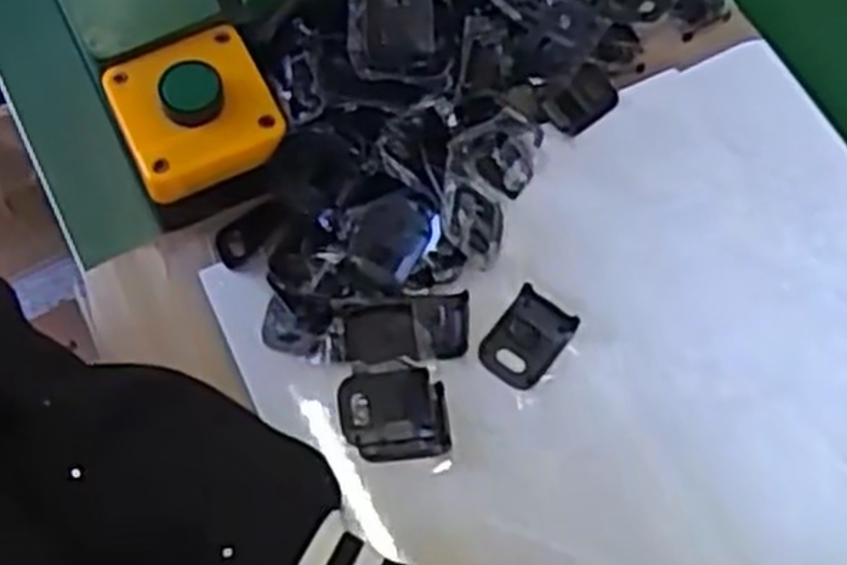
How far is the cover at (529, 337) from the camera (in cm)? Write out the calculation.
Opposite edges: (555, 303), (499, 380)
Real size ≈ 4.2 cm
Apparent size = √((555 - 499)² + (380 - 303)²) = 95 px
Focal length ≈ 1050 px
Depth = focal length × real size / apparent size = 1050 × 4.2 / 95 = 46.4 cm
